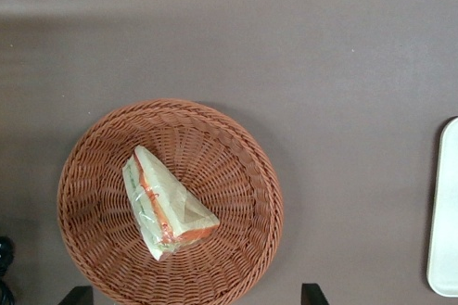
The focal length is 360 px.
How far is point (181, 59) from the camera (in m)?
0.486
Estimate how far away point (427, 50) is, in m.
0.479
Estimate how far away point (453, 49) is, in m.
0.479
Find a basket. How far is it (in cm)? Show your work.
Location: (248, 170)
Endpoints: (57, 208), (283, 208)
Apparent size = 283 − 57 = 226 px
Real size ≈ 28.9 cm
Distance = focal length × real size / apparent size = 360 × 28.9 / 226 = 46.0 cm
